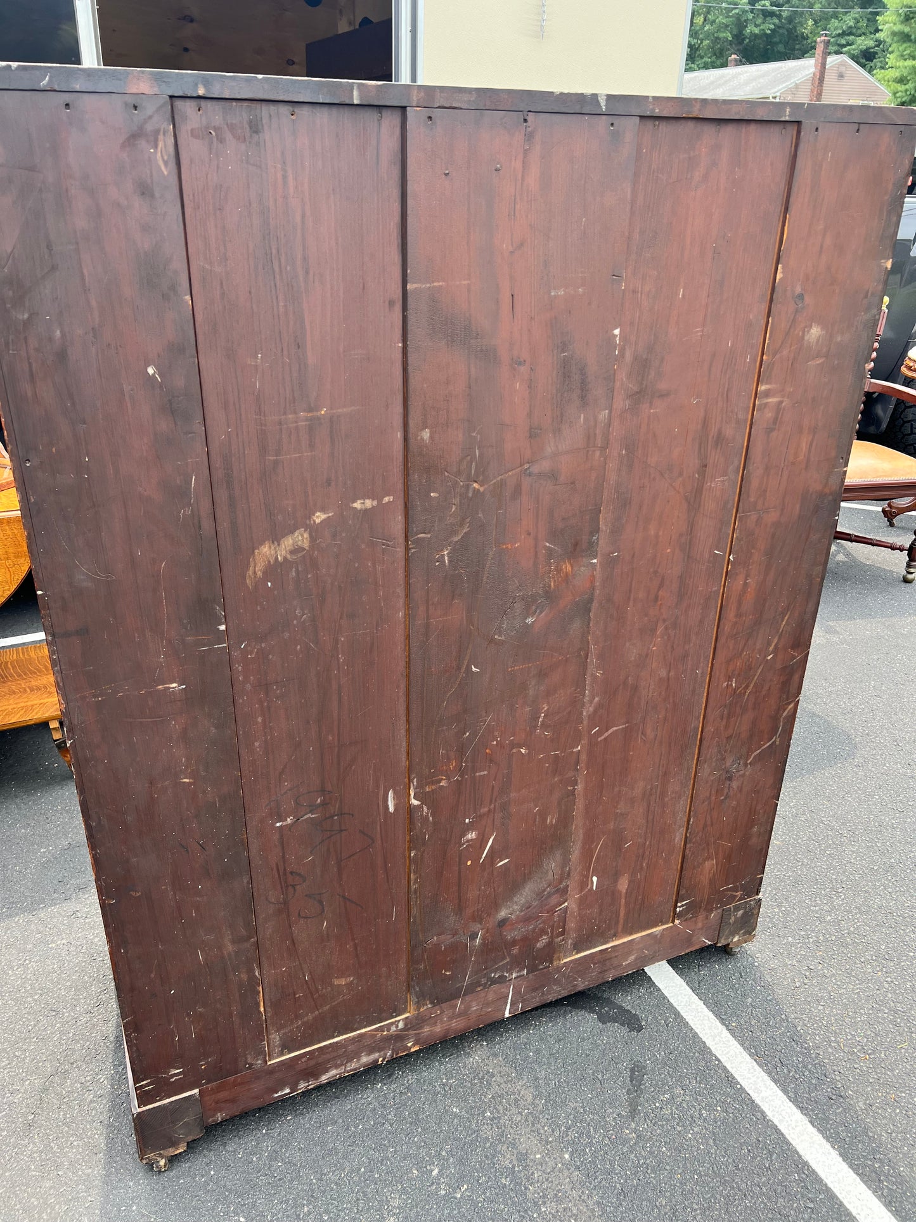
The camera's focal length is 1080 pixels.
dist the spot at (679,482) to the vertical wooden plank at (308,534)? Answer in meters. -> 0.60 m
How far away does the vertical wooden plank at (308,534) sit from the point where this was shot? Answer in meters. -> 1.49 m
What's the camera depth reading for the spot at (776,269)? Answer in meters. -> 1.61 m
